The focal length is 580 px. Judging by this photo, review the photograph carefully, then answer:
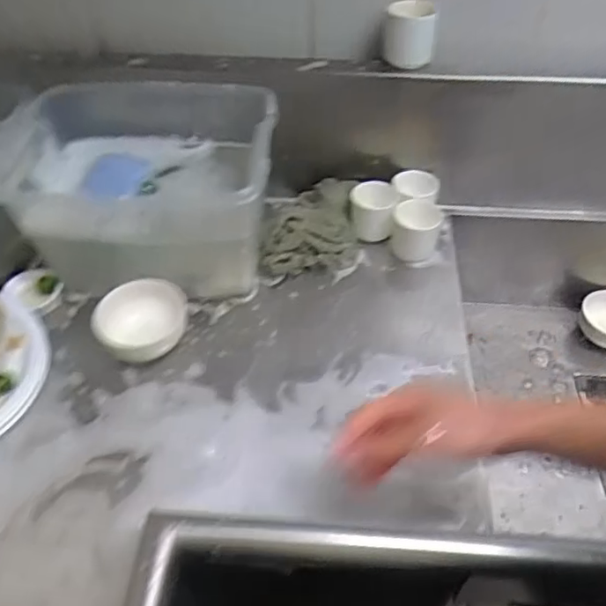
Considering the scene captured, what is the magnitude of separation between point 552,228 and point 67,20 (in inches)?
31.89

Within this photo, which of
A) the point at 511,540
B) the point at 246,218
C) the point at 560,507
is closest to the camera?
the point at 511,540

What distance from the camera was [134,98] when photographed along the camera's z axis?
2.759 ft

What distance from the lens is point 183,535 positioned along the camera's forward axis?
52.5 centimetres

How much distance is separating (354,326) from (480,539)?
318mm

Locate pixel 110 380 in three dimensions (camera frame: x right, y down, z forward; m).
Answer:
(-0.237, 0.096, 0.712)

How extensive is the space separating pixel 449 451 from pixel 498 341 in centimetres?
57.1

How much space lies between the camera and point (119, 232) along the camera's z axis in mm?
692

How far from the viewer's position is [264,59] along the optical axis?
83.1 centimetres

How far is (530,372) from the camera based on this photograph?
0.968 m

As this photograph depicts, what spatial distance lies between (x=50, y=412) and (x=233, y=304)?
265 mm

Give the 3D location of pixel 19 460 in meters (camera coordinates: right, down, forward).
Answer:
(-0.308, 0.171, 0.631)

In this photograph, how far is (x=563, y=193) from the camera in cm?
92.4

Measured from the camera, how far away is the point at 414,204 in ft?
2.793

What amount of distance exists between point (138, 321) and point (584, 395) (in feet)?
2.400

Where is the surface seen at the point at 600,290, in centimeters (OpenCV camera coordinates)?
(52.4, -2.3, 102.1)

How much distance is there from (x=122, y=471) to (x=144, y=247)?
264 mm

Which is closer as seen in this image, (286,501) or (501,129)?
(286,501)

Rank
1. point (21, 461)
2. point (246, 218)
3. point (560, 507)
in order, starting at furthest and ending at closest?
1. point (560, 507)
2. point (246, 218)
3. point (21, 461)

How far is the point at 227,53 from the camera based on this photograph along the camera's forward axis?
79.8 centimetres

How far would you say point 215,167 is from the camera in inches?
32.46

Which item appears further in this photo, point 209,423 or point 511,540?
point 209,423

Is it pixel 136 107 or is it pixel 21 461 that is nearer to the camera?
pixel 21 461
